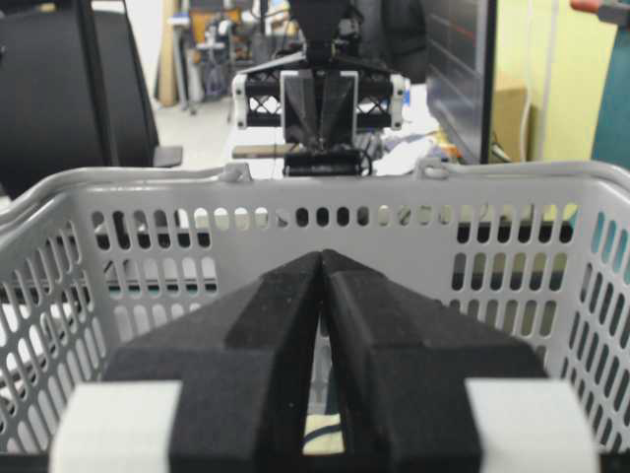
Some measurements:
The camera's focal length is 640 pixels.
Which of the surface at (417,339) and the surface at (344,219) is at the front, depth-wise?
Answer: The surface at (417,339) is in front.
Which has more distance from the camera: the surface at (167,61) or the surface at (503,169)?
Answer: Probably the surface at (167,61).
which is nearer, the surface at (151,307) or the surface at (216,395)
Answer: I'd say the surface at (216,395).
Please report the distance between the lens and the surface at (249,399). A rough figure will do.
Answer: Roughly 79 millimeters from the viewpoint.
